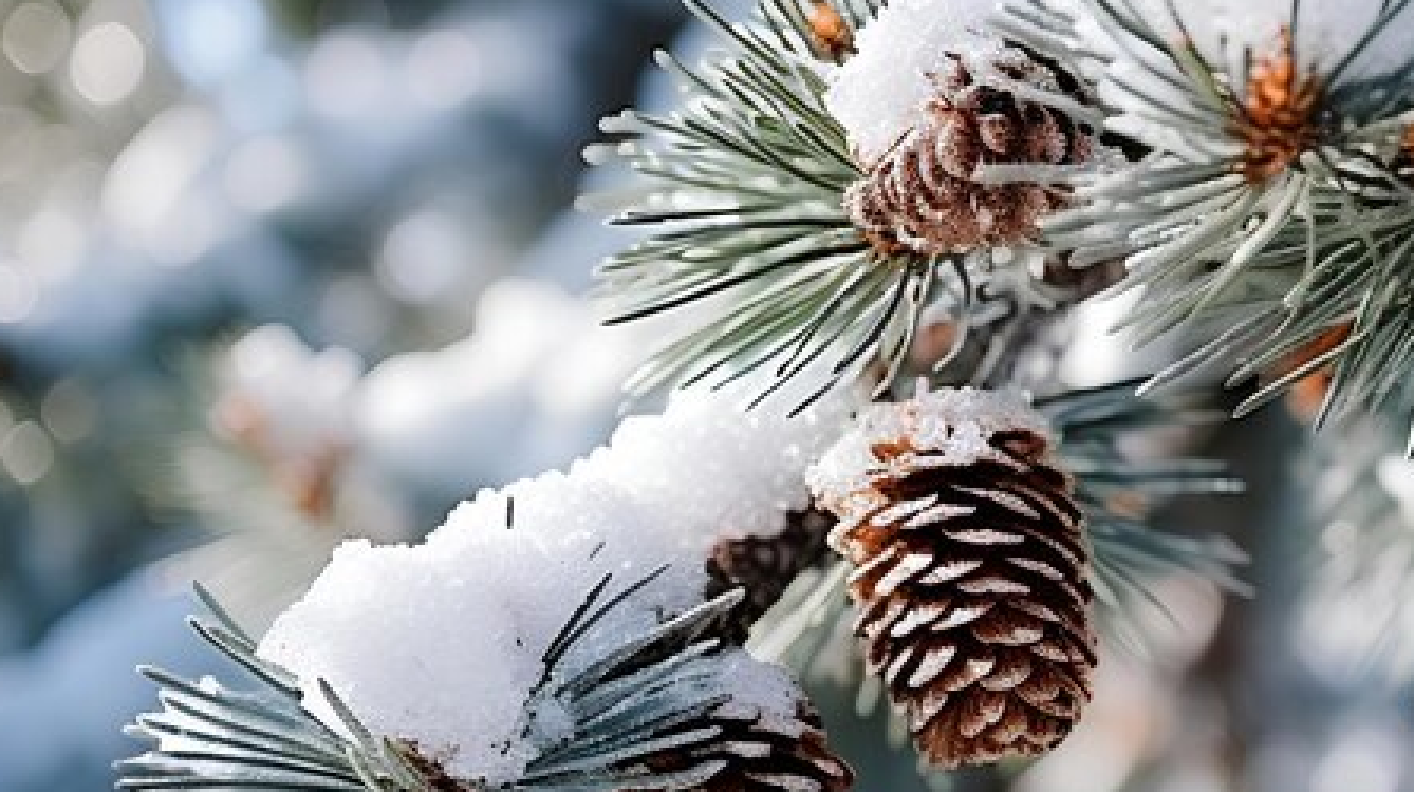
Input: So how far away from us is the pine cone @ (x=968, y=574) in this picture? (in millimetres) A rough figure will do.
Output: 343mm.
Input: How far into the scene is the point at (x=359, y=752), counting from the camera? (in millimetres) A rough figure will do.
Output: 325mm.
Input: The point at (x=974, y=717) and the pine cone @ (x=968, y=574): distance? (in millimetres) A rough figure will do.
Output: 23mm.
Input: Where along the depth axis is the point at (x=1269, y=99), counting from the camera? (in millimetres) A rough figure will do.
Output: 312mm.
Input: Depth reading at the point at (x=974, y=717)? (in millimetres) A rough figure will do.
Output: 341mm.
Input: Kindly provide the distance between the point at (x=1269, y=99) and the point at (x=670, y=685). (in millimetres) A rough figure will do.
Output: 129mm.
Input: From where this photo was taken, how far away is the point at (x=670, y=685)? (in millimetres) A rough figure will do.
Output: 343mm.
